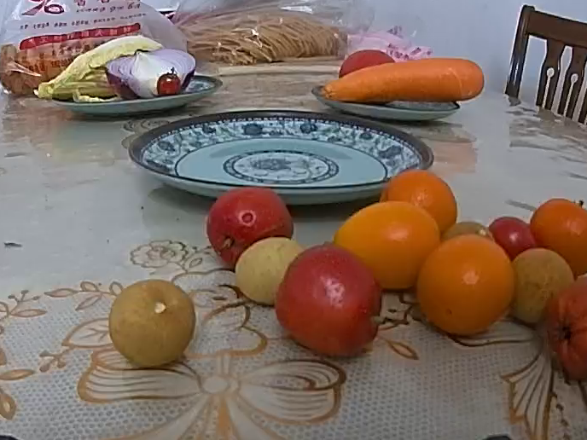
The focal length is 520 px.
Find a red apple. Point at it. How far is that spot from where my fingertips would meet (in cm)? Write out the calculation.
Where the fingertips would meet: pixel (246, 430), depth: about 13.1 cm
Red apple: pixel (329, 291), depth: about 14.0 cm
Ahead = object depth - fingertip depth = 14.0 - 13.1 = 0.9 cm
Right of the fingertips: about 2.2 cm
Down from the fingertips: about -3.6 cm
Straight-line distance = sqrt(ahead^2 + right^2 + down^2) = sqrt(0.9^2 + 2.2^2 + (-3.6)^2) = 4.3 cm
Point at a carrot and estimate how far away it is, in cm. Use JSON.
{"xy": [424, 79], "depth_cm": 43.5}
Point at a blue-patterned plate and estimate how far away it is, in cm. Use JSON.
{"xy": [305, 156], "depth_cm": 31.6}
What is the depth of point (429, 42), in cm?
136.5
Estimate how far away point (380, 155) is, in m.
0.313
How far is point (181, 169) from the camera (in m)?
0.293
